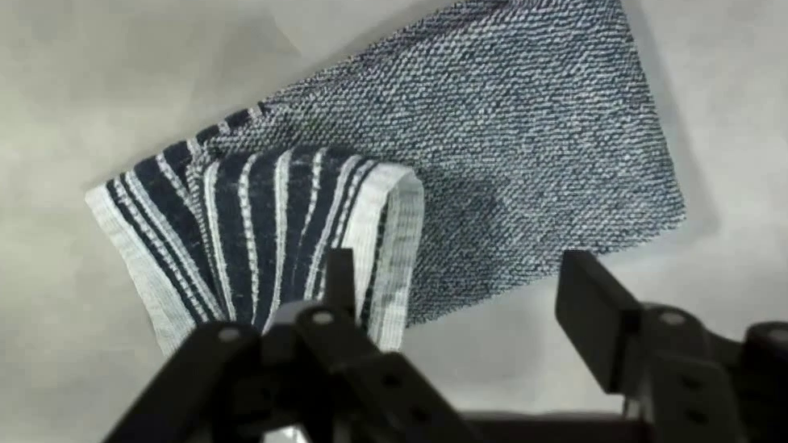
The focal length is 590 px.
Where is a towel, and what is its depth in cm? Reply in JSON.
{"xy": [477, 138], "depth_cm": 33.7}
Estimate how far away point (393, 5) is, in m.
0.322
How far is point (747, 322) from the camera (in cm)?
39.5
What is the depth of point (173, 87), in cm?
33.5
